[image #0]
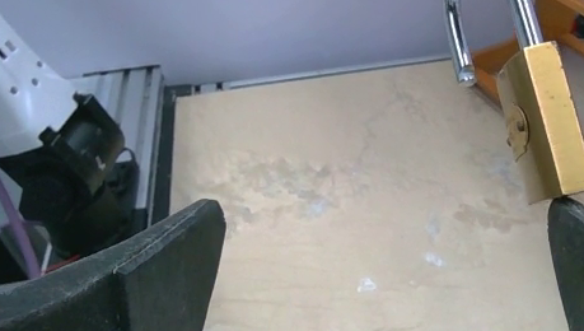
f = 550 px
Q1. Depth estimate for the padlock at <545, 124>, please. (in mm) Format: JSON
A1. {"value_mm": 128}

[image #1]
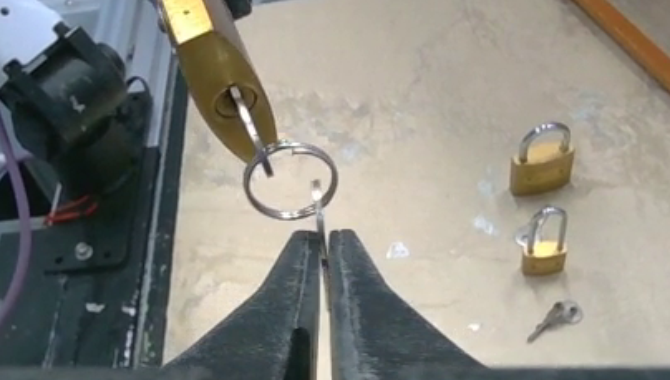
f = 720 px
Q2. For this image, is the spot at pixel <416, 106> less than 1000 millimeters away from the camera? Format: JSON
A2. {"value": true}

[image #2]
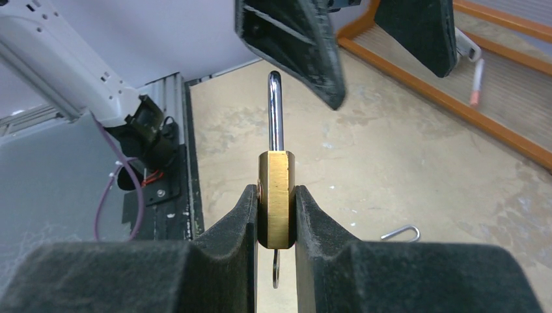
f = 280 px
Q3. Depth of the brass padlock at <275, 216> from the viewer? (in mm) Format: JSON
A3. {"value_mm": 115}

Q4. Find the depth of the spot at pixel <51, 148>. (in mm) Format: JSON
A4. {"value_mm": 691}

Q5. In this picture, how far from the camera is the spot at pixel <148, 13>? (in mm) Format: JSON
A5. {"value_mm": 629}

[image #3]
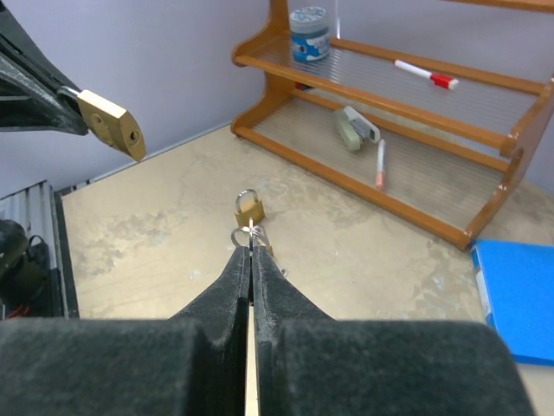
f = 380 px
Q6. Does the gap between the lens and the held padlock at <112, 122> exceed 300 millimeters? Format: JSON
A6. {"value": false}

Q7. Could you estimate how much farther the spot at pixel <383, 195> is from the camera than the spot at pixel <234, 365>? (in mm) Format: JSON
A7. {"value_mm": 543}

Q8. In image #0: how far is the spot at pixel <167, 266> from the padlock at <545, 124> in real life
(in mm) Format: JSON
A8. {"value_mm": 92}

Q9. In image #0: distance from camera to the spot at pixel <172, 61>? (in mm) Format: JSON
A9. {"value_mm": 794}

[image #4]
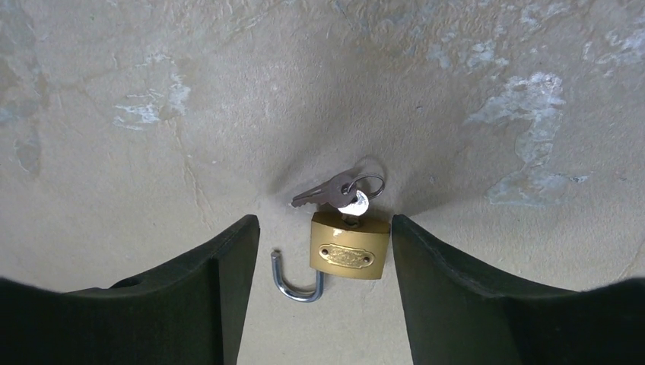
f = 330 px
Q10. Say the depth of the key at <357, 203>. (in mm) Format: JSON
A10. {"value_mm": 150}

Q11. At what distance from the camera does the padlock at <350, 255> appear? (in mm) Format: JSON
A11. {"value_mm": 157}

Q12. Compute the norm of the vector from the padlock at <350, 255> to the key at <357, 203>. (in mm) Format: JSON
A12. {"value_mm": 26}

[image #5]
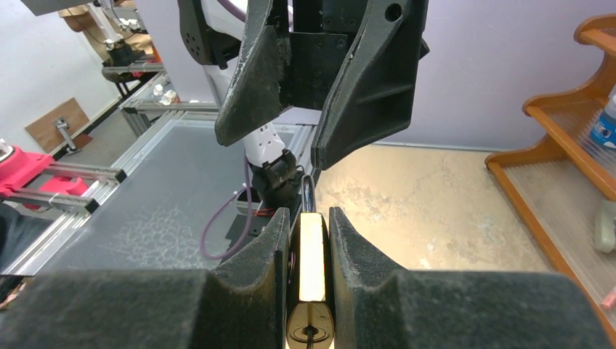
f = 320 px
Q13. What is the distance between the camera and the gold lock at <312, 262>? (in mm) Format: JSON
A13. {"value_mm": 109}

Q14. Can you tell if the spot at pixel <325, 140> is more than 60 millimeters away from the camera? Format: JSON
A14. {"value": true}

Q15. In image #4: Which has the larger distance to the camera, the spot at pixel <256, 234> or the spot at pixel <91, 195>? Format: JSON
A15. {"value": "spot at pixel <91, 195>"}

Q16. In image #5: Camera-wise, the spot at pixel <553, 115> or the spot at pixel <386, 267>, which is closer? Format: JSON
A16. {"value": "spot at pixel <386, 267>"}

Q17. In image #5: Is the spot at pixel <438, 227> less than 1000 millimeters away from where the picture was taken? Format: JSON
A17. {"value": true}

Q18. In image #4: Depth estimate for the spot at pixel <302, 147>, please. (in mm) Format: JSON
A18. {"value_mm": 145}

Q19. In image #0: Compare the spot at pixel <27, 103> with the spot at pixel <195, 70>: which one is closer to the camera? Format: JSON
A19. {"value": "spot at pixel <27, 103>"}

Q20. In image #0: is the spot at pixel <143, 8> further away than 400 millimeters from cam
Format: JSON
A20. {"value": true}

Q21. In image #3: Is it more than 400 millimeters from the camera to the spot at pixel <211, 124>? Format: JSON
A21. {"value": true}

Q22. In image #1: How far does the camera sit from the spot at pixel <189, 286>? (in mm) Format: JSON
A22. {"value_mm": 565}

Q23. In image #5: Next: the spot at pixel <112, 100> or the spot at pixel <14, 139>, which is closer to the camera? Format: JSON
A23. {"value": "spot at pixel <14, 139>"}

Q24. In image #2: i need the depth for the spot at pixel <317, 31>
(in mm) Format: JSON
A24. {"value_mm": 133}

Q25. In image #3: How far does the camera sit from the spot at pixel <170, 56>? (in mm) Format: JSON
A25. {"value_mm": 752}

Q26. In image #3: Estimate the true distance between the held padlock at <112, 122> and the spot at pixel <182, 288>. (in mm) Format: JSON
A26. {"value_mm": 394}

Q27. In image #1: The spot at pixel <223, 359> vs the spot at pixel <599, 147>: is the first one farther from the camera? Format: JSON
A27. {"value": false}

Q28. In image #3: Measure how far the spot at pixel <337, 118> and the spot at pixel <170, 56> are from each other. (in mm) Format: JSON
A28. {"value_mm": 358}

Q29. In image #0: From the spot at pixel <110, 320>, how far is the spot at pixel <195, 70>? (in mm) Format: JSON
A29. {"value_mm": 735}

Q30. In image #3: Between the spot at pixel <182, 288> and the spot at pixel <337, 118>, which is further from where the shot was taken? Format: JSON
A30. {"value": "spot at pixel <337, 118>"}

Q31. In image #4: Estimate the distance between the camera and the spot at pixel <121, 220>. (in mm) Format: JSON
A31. {"value_mm": 188}

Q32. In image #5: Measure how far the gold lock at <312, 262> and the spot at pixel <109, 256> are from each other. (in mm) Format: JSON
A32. {"value_mm": 726}

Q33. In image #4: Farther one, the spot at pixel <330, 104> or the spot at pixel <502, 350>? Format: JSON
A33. {"value": "spot at pixel <330, 104>"}

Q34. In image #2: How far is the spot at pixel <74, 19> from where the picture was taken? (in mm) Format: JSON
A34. {"value_mm": 603}

